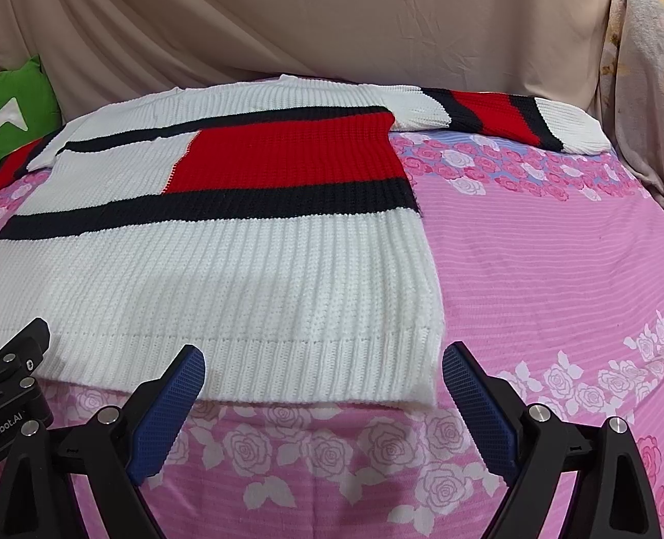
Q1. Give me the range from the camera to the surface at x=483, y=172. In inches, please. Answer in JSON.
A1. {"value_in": 11.2}

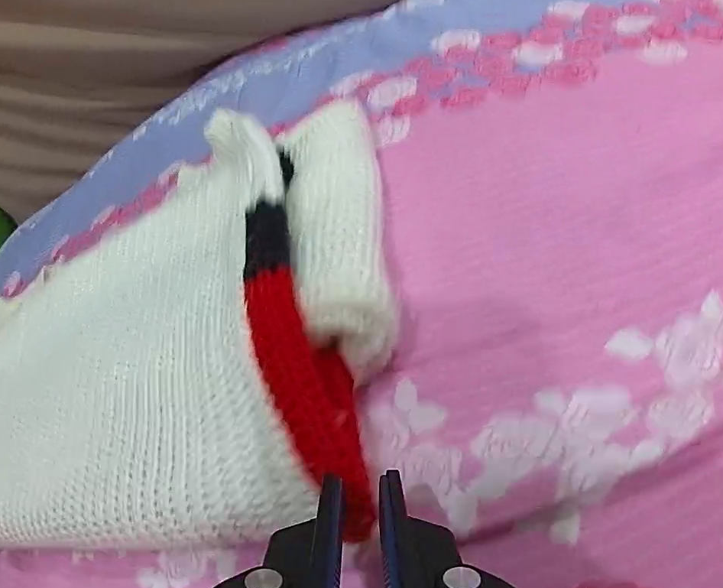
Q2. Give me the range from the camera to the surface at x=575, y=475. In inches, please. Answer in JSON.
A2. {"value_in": 4.3}

